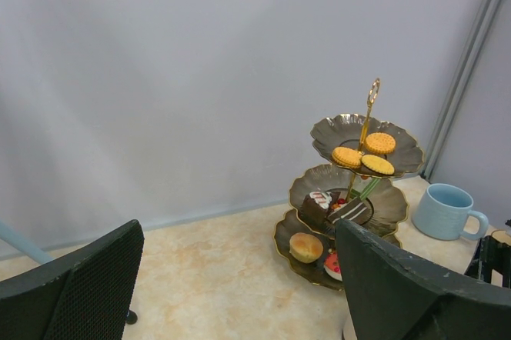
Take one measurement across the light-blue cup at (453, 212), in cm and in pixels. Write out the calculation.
True span: about 12.0 cm
Edges: (440, 239), (465, 191)
Span in the image = sqrt((465 - 440)^2 + (239 - 191)^2) = 54 px
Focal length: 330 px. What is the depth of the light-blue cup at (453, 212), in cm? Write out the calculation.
Depth = focal length * true span / span in the image = 330 * 12.0 / 54 = 73.3 cm
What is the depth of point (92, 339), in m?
0.10
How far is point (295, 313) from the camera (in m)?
0.56
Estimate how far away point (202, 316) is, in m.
0.55
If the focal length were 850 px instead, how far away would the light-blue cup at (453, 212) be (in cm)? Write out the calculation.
Depth = focal length * true span / span in the image = 850 * 12.0 / 54 = 188.9 cm
